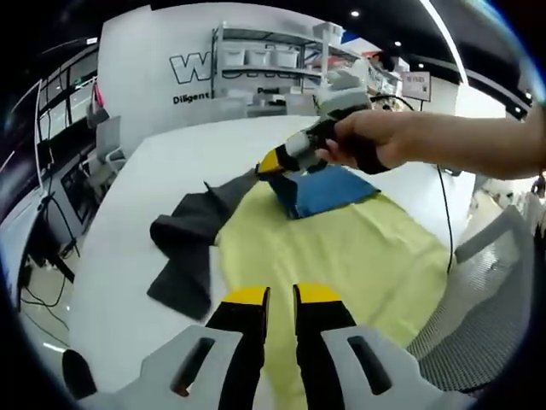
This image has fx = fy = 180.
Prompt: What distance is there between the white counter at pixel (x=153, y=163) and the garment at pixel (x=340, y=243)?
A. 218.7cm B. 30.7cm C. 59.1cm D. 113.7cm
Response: C.

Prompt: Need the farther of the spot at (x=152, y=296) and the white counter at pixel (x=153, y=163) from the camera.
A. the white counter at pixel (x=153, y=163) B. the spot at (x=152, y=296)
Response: A.

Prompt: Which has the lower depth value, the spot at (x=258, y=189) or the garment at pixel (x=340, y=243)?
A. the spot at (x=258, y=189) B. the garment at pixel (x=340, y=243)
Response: B.

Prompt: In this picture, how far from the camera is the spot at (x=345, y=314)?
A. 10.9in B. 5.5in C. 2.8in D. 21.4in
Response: C.

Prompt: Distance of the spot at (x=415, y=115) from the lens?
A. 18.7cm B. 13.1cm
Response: B.

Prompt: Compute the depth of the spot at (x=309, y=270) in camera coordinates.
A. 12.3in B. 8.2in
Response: B.

